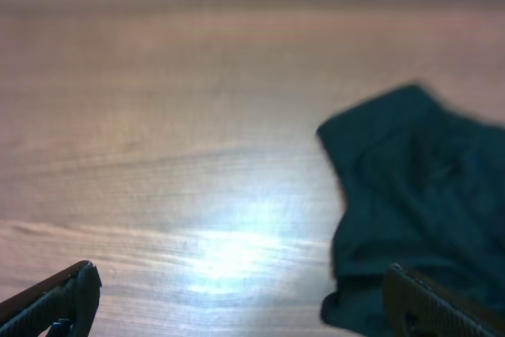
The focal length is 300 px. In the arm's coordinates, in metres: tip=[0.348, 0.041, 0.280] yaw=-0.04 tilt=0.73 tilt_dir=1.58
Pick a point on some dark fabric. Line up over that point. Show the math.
Dark fabric: pixel (440, 172)
Where the gripper would land: (252, 267)
Offset right in the picture ≈ 0.237 m
Offset up in the picture ≈ 0.114 m
Picture right, in the arm's axes = (cos(yaw), sin(yaw)) = (cos(-0.04), sin(-0.04)) = (0.999, -0.040)
Picture up, in the arm's axes = (-sin(yaw), cos(yaw)) = (0.040, 0.999)
Move = offset right · picture right + offset up · picture up = 0.237 · (0.999, -0.040) + 0.114 · (0.040, 0.999) = (0.241, 0.104) m
Target = tip + move = (0.348, 0.041) + (0.241, 0.104) = (0.589, 0.145) m
Length of the move = √(0.241² + 0.104²) = 0.262 m
Lined up already (within 0.02 m)? 0.262 ≥ 0.02, so no
